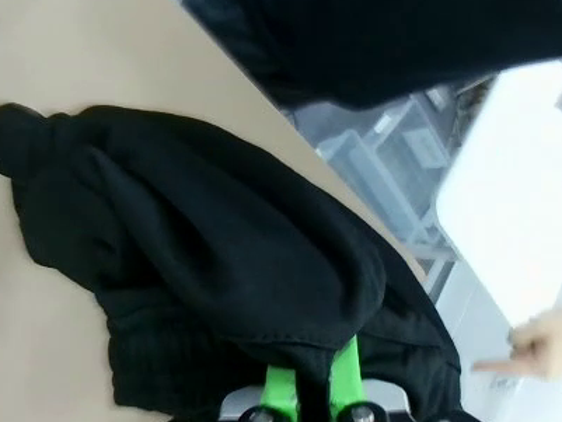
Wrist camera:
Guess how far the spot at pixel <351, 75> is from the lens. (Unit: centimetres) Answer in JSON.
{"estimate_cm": 77.5}
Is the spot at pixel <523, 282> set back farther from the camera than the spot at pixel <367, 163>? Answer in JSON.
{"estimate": false}
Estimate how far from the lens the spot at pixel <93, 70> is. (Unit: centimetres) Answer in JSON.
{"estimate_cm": 58.6}
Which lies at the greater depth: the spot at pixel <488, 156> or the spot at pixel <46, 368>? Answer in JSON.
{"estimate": "spot at pixel <488, 156>"}
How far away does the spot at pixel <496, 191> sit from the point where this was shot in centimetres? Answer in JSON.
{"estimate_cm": 106.6}
